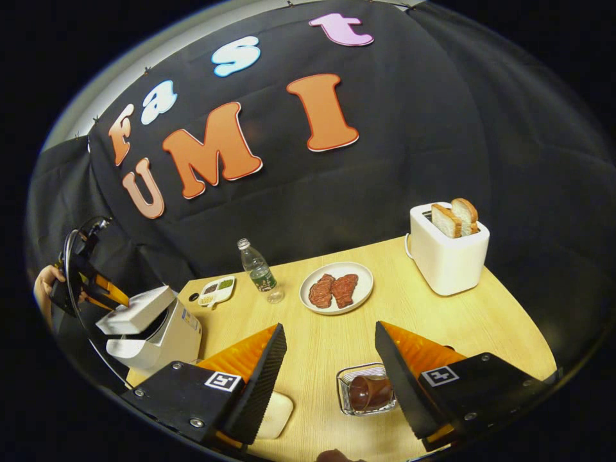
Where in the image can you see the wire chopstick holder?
[352, 373]

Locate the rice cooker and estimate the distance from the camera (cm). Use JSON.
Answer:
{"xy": [169, 330], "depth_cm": 34.0}

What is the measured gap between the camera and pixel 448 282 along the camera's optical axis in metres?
0.336

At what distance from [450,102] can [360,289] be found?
740 millimetres

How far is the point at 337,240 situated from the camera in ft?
2.349

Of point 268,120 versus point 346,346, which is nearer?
point 346,346

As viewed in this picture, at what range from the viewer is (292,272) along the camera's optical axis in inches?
26.64

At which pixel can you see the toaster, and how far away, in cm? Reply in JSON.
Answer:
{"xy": [448, 253], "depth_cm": 31.2}

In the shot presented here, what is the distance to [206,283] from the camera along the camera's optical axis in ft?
2.597

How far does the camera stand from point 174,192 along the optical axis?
0.666m

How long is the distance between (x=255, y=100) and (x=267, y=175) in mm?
291

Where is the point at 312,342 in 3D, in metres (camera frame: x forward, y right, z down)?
(0.379, 0.005, 0.269)

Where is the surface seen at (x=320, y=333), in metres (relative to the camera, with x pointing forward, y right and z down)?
(0.400, 0.023, 0.253)

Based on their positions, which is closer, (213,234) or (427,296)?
(427,296)

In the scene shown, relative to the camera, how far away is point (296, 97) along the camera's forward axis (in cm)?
50.0

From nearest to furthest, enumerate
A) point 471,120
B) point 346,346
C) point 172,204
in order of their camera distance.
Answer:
point 346,346
point 471,120
point 172,204

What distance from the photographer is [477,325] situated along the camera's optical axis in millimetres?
253

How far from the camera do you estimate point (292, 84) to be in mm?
475

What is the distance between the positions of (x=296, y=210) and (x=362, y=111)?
1.385 ft

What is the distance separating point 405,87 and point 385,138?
0.745ft
